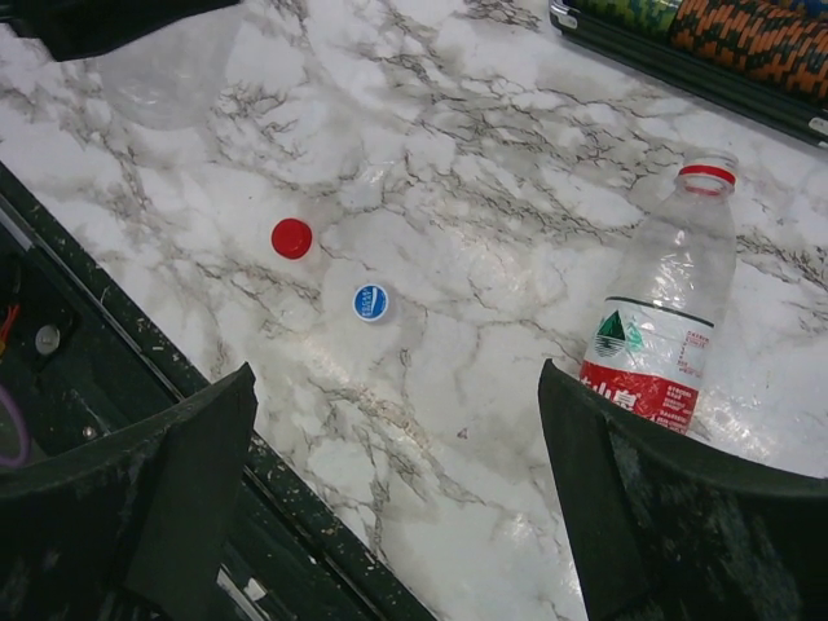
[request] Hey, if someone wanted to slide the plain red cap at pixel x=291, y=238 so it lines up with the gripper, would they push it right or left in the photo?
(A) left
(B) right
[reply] B
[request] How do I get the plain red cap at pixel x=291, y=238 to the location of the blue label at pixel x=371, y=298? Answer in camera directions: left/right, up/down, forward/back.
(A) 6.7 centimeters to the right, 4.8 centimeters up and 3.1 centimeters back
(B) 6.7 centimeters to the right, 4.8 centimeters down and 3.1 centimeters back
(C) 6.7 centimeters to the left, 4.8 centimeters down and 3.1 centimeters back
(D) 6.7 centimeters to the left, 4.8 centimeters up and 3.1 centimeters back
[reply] B
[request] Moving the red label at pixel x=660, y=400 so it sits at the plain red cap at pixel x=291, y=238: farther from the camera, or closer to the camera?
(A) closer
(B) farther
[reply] B
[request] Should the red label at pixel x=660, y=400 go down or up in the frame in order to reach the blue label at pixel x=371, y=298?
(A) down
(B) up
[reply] B
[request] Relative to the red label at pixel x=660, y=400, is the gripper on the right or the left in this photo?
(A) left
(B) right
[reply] A
